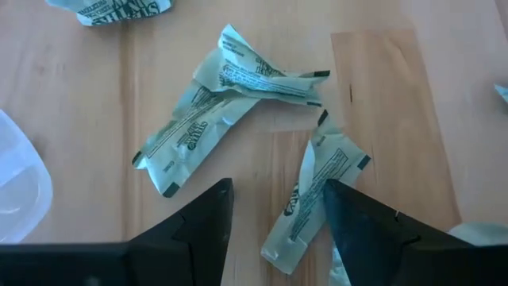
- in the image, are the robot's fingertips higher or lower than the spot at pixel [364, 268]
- In the image, the robot's fingertips appear higher than the spot at pixel [364, 268].
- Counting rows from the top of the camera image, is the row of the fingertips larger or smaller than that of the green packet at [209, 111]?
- The row number is larger for the fingertips.
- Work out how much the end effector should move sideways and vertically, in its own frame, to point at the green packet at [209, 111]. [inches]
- You'd move 1.2 inches left and 1.2 inches up.
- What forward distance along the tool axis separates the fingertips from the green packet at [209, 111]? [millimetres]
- Close to 11 millimetres.
